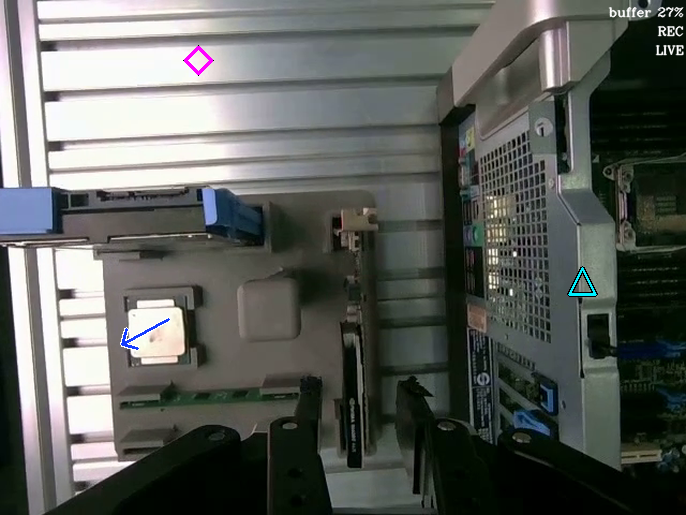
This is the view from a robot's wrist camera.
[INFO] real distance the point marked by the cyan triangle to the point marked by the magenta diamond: 32cm.
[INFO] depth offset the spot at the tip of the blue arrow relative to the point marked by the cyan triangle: 15cm.
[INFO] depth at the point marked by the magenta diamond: 34cm.
